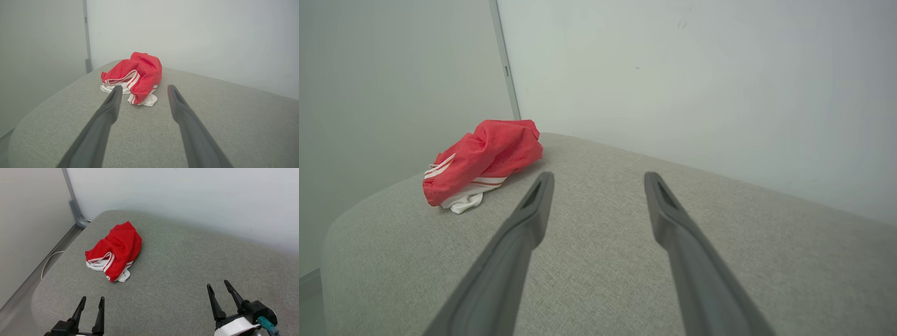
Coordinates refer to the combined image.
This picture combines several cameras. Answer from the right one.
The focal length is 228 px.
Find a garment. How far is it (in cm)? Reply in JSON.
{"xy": [486, 155], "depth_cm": 34.3}
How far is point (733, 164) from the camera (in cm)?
52.6
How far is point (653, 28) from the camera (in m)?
0.532
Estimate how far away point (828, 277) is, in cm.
20.9
